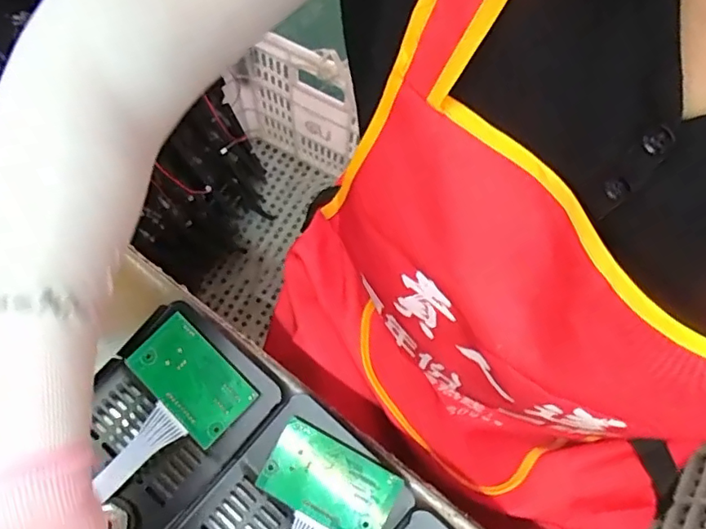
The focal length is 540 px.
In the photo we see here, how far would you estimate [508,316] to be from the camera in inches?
10.36

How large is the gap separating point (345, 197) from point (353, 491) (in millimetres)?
178

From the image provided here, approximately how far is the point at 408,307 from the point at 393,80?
0.150 meters

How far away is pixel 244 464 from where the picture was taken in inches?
12.70

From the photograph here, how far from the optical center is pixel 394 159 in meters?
0.283

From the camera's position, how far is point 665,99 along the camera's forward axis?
7.43 inches

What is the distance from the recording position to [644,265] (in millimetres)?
217

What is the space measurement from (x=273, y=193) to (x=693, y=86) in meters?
1.118

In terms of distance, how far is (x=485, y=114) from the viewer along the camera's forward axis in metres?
0.229

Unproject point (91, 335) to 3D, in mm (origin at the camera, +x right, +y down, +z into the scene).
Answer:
(-114, 31, 230)

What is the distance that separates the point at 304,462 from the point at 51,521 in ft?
0.478

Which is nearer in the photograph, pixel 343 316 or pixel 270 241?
pixel 343 316

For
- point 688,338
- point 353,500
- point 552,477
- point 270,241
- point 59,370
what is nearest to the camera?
point 688,338

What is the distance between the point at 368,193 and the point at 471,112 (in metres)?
0.098

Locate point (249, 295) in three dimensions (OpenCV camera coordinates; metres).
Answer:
(-0.227, 0.067, 1.173)

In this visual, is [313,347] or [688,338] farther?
[313,347]

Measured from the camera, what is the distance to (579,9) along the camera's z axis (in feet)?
0.610

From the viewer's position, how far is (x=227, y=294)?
46.03 inches

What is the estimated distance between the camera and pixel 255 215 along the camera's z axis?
1.226 meters

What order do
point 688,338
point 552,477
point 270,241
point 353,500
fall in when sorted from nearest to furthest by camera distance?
point 688,338 → point 353,500 → point 552,477 → point 270,241

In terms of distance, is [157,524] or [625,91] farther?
[157,524]

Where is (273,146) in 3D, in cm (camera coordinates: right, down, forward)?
(-19.3, -28.6, 131.6)

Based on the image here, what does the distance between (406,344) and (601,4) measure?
0.874 ft
